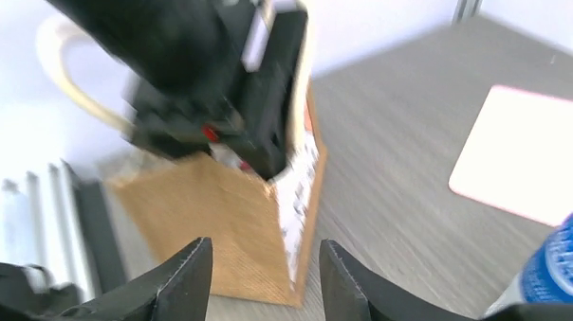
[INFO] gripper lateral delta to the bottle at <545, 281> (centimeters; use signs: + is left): -17
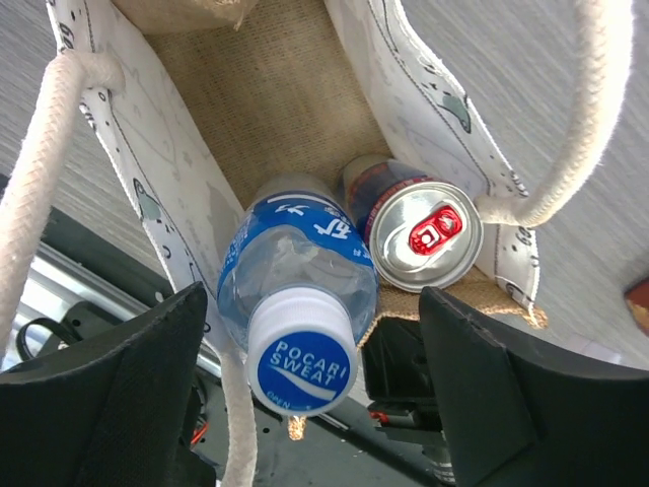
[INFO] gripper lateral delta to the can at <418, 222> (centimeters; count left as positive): -4
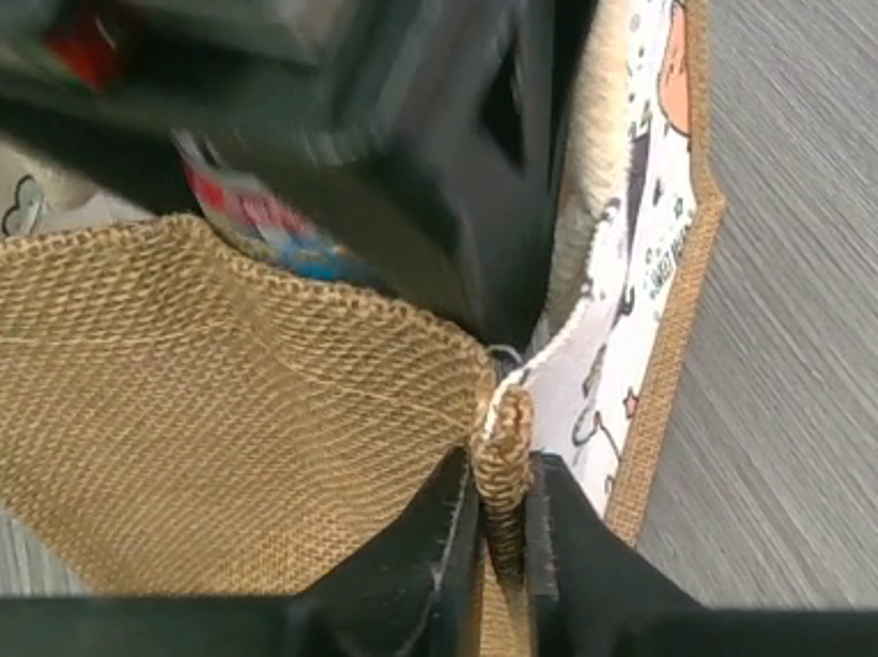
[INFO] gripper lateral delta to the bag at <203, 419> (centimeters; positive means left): 6
